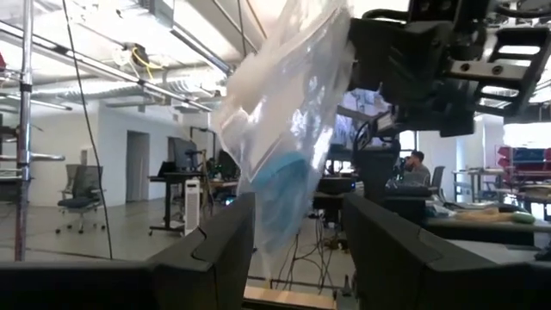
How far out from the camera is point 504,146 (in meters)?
3.947

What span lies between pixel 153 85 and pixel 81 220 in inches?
99.11

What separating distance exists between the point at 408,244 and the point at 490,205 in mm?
1227

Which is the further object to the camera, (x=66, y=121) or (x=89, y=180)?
(x=66, y=121)

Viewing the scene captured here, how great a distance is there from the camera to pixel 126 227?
4305mm

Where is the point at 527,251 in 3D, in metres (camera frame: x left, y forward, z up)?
(-0.702, 0.777, -0.263)

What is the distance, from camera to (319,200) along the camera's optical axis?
3.350 ft

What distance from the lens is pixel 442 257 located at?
6.0cm

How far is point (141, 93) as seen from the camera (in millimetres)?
5048

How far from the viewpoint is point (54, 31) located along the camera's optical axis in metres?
3.452

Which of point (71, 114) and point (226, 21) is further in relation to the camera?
point (71, 114)

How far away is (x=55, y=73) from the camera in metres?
4.666

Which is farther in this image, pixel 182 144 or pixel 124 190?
pixel 124 190

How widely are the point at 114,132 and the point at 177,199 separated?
209.4 centimetres

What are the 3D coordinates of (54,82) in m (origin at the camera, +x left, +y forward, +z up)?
(3.927, 4.853, 1.326)

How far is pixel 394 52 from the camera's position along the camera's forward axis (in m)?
0.202

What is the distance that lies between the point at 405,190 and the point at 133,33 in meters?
4.172

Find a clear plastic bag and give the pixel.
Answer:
(288, 147)
